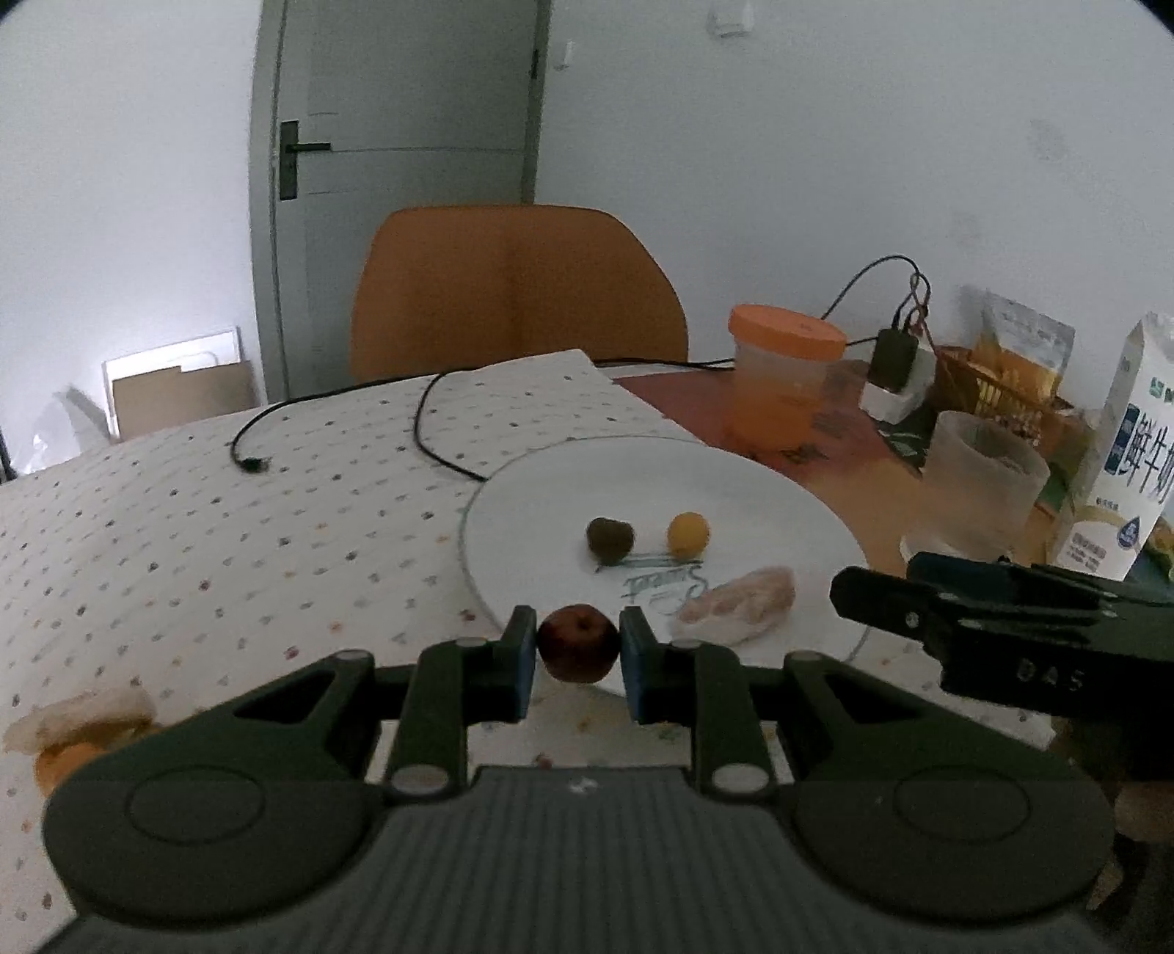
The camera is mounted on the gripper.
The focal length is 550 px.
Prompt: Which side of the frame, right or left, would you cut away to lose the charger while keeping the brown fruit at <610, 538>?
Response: Right

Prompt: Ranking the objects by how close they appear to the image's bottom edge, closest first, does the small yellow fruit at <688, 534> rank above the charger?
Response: Yes

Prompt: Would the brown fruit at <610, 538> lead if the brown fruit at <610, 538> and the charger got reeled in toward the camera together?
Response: Yes

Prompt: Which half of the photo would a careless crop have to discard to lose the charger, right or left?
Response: Right

